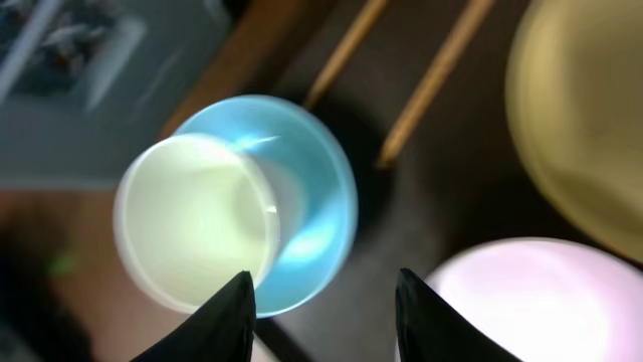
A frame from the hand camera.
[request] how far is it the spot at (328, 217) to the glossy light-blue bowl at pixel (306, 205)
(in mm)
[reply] 17 millimetres.
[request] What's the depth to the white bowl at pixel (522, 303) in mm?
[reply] 175 millimetres.
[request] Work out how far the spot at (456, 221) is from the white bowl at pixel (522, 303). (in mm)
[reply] 54 millimetres.
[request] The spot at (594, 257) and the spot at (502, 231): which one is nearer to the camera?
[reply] The spot at (594, 257).
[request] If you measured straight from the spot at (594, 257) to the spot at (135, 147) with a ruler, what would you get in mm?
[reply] 280 millimetres.
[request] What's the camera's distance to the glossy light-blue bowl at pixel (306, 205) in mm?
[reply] 206 millimetres.
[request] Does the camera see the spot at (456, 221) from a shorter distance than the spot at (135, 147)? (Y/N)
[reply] Y.
